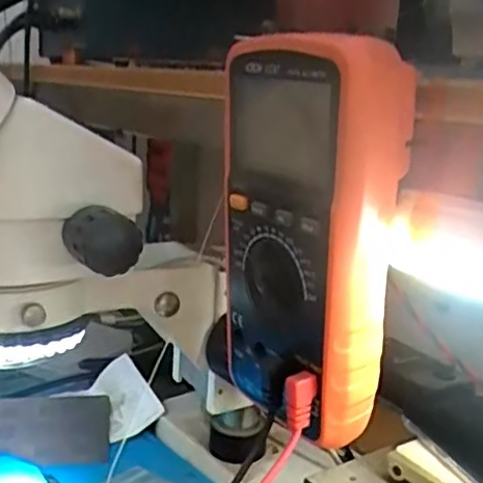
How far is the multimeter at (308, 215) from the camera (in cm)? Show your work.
Endpoints: (337, 33), (318, 446)
Actual size ≈ 19.1 cm
Size in the image = √((337 - 318)² + (446 - 33)²) = 413 px
Focal length ≈ 660 px
Distance = focal length × actual size / size in the image = 660 × 19.1 / 413 = 30.5 cm
